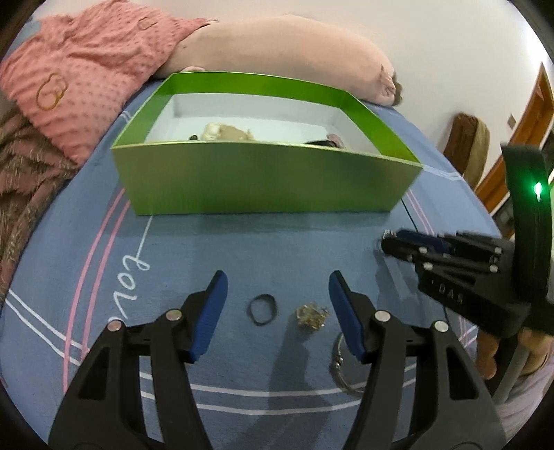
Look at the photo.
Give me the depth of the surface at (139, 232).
About 15.1 cm
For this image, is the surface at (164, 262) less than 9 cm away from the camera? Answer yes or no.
No
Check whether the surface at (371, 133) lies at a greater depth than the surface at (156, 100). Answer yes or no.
Yes
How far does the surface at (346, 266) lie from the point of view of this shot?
About 17.3 cm
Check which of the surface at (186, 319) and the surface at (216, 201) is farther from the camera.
The surface at (216, 201)
